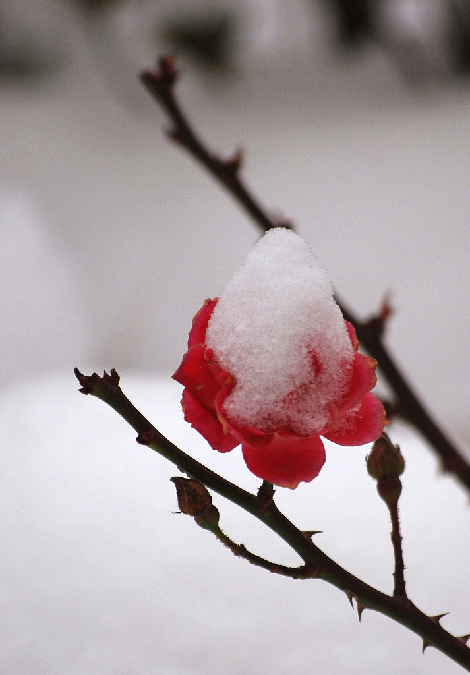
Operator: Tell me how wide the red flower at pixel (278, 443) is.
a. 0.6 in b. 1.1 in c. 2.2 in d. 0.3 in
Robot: c
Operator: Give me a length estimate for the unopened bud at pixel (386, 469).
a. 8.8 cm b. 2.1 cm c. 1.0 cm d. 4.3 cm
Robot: b
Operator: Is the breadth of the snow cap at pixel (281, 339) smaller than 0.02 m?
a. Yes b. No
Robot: b
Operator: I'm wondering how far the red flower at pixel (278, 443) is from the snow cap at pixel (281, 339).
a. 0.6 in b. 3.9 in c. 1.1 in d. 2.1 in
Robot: c
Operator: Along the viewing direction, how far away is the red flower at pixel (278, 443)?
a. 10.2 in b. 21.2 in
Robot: a
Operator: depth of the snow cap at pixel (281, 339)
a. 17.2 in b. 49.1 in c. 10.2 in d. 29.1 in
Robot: c
